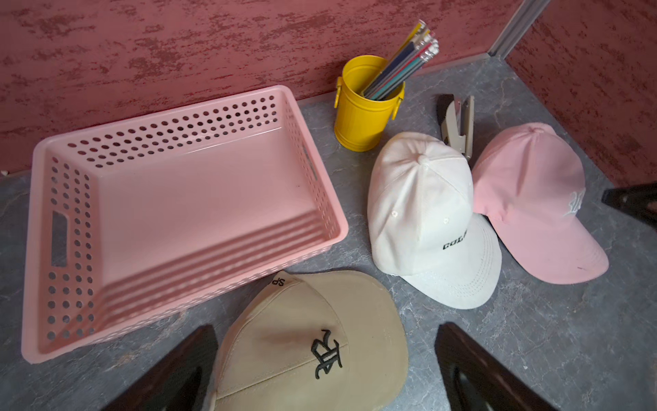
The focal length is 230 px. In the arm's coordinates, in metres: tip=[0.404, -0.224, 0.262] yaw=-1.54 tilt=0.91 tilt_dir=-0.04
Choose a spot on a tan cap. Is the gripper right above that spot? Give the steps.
Tan cap: pixel (302, 337)
Going straight down, the gripper lands at: (310, 325)
Offset right in the image ~ -0.008 m
Offset up in the image ~ -0.012 m
Image right, in the arm's axes = (cos(yaw), sin(yaw)) = (cos(-1.54), sin(-1.54)) = (0.031, -1.000)
Image up, in the arm's axes = (-sin(yaw), cos(yaw)) = (1.000, 0.031)
Move = offset right * image right + offset up * image up = -0.008 * (0.031, -1.000) + (-0.012) * (1.000, 0.031) = (-0.012, 0.008) m
Goal = tip + move = (0.404, -0.224) + (-0.012, 0.008) = (0.392, -0.216) m
Distance to move = sqrt((-0.012)**2 + 0.008**2) = 0.014 m
Lined up (within 0.02 m)? 0.014 < 0.02, so yes
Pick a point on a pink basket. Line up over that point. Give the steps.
Pink basket: pixel (330, 221)
Going straight down, the gripper lands at: (310, 325)
Offset right in the image ~ 0.026 m
Offset up in the image ~ 0.124 m
Image right, in the arm's axes = (cos(yaw), sin(yaw)) = (cos(-1.54), sin(-1.54)) = (0.031, -1.000)
Image up, in the arm's axes = (-sin(yaw), cos(yaw)) = (1.000, 0.031)
Move = offset right * image right + offset up * image up = 0.026 * (0.031, -1.000) + 0.124 * (1.000, 0.031) = (0.125, -0.022) m
Goal = tip + move = (0.404, -0.224) + (0.125, -0.022) = (0.529, -0.246) m
Distance to move = sqrt(0.125**2 + (-0.022)**2) = 0.127 m
Lined up before the move (within 0.02 m)? 0.127 >= 0.02, so no
